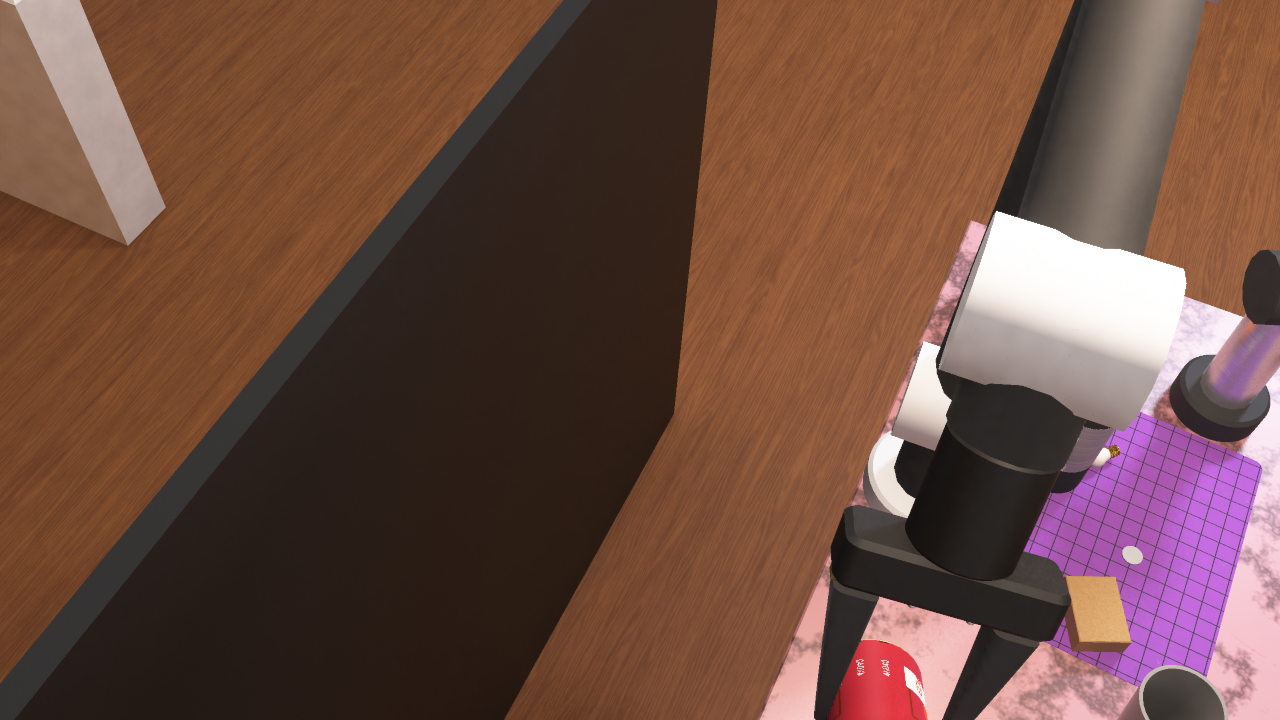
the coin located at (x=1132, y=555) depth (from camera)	112.6cm
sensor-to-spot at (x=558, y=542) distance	157.8cm
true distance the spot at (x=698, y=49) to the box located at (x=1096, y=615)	70.5cm
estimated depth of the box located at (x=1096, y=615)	106.7cm
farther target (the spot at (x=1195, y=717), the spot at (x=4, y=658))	The spot at (x=4, y=658)
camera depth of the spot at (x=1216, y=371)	117.2cm
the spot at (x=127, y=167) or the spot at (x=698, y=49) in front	The spot at (x=698, y=49)
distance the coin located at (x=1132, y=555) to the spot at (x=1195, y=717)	18.5cm
